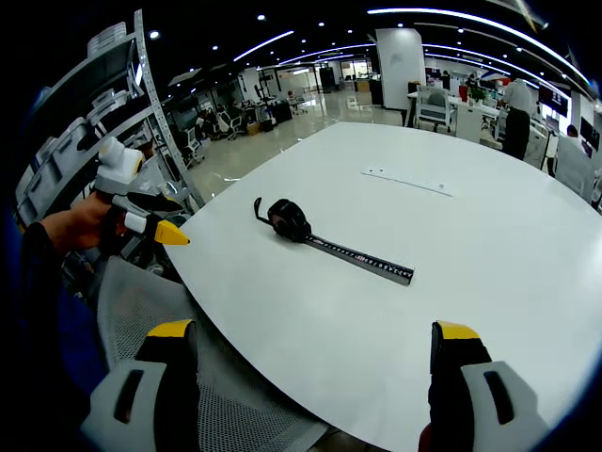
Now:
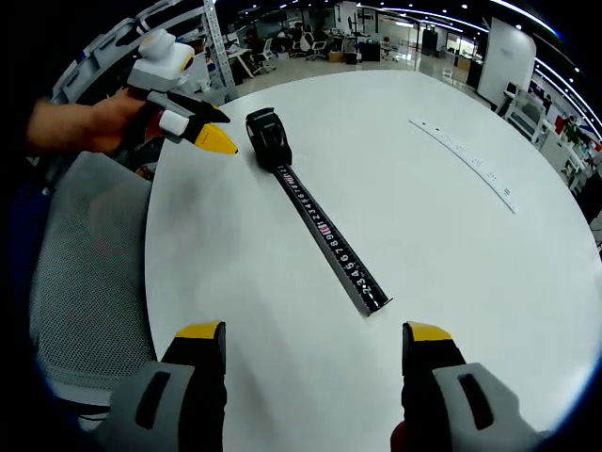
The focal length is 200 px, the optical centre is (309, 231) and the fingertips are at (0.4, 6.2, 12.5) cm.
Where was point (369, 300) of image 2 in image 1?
[405, 276]
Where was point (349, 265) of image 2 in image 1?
[385, 267]
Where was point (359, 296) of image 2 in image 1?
[399, 276]
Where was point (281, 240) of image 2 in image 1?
[332, 278]
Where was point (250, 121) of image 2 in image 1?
[277, 211]
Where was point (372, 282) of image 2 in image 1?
[401, 268]
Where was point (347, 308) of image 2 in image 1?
[396, 287]
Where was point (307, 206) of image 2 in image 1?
[342, 252]
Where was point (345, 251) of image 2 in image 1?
[378, 262]
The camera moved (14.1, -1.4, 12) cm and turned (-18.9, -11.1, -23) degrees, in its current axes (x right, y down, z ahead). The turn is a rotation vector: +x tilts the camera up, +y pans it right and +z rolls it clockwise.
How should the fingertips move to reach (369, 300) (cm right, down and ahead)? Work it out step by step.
Same point in image 1: (405, 276)
Lens distortion: too large to triangulate
Depth by eye ≈ 16.9 cm
Right of the camera ≈ 5.5 cm
Down from the camera ≈ 6.3 cm
From the fingertips = (right, down, depth) − fingertips = (5.5, 6.3, 16.9) − (0.4, 6.2, 12.5) = (5.1, 0.1, 4.4) cm
If I closed now, would that point be between the fingertips? no
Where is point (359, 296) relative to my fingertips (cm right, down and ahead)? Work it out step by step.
Same point in image 1: (399, 276)
Lens distortion: too large to triangulate
Depth by eye ≈ 17.4 cm
Right of the camera ≈ 4.7 cm
Down from the camera ≈ 6.0 cm
From the fingertips = (right, down, depth) − fingertips = (4.7, 6.0, 17.4) − (0.4, 6.2, 12.5) = (4.3, -0.2, 4.9) cm
If I closed now, would that point be between the fingertips? no
